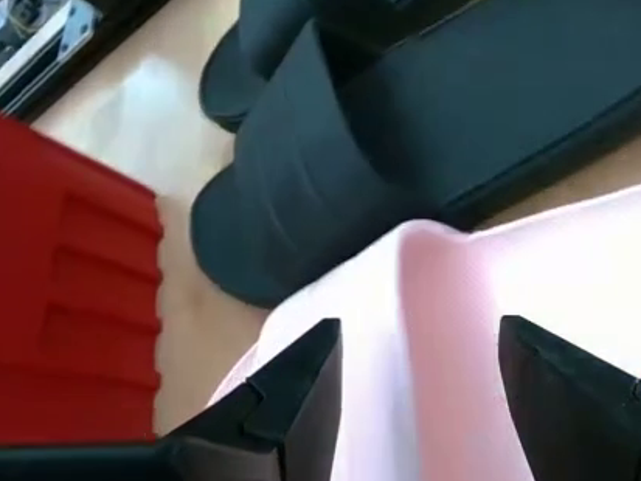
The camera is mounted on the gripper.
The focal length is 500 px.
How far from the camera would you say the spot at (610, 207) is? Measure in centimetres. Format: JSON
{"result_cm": 15.3}

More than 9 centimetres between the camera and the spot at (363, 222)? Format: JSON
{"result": true}

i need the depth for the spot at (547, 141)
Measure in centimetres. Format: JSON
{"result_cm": 15.5}

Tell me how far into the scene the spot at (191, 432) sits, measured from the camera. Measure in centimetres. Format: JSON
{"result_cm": 6.3}

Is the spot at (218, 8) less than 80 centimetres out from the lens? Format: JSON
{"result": true}

